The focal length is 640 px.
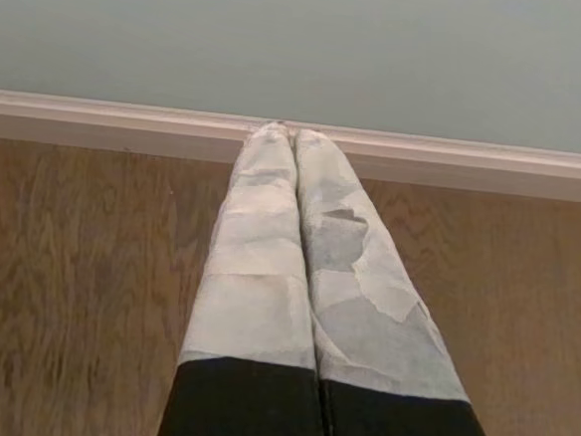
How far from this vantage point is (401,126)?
29.30 inches

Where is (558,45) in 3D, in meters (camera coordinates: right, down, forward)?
(0.245, -0.159, 0.601)

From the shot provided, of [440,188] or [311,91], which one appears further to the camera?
[440,188]

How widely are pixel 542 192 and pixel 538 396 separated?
256mm

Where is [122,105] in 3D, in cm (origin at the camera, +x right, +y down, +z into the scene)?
(-20.2, -13.6, 74.7)

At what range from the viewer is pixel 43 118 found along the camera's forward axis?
2.479 feet

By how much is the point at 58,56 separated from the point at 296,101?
26.3cm

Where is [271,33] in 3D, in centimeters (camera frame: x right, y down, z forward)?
(-1.9, -17.6, 60.0)

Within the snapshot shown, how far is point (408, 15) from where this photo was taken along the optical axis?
57.0 centimetres

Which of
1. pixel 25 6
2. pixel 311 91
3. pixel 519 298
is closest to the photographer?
pixel 25 6

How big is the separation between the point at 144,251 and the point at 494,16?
46.1 centimetres

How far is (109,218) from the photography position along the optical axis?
773 mm

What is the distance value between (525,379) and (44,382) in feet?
1.813

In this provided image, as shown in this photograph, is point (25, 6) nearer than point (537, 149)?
Yes

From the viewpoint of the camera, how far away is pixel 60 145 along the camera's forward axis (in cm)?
80.0

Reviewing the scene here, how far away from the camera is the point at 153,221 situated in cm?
78.0

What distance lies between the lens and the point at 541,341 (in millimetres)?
804

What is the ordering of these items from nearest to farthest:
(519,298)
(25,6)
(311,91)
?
(25,6)
(311,91)
(519,298)

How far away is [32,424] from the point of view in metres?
0.673

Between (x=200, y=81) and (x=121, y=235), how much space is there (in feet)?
0.718

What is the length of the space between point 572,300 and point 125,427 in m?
0.559

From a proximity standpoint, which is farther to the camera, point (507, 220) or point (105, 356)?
point (507, 220)

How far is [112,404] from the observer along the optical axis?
2.276ft
